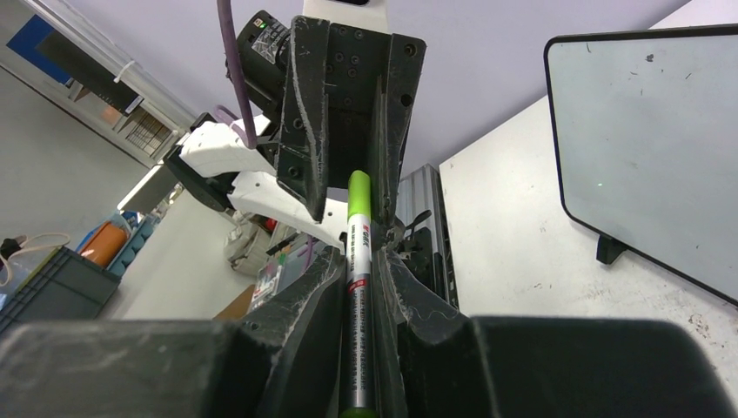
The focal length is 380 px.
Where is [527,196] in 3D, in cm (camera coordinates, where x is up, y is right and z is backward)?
(1.8, 23.8, -55.5)

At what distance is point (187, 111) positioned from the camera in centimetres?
73.1

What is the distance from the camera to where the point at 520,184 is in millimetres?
581

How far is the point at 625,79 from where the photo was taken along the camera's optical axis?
0.993 ft

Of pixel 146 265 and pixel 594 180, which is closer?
pixel 594 180

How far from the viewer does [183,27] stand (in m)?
0.633

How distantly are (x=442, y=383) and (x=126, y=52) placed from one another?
32.28 inches

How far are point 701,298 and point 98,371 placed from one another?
1.448ft

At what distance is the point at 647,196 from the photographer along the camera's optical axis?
33.2cm

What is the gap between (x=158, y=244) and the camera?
2556mm

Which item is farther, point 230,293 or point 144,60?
point 230,293

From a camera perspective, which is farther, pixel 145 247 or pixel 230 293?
pixel 230 293

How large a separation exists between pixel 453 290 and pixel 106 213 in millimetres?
2813

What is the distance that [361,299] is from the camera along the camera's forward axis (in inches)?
4.55

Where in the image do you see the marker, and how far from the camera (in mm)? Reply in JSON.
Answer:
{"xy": [358, 252], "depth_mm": 143}

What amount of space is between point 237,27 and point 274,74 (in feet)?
1.410

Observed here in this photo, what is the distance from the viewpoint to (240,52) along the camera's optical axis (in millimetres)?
285

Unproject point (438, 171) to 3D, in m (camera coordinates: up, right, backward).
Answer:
(0.079, 0.156, -0.821)
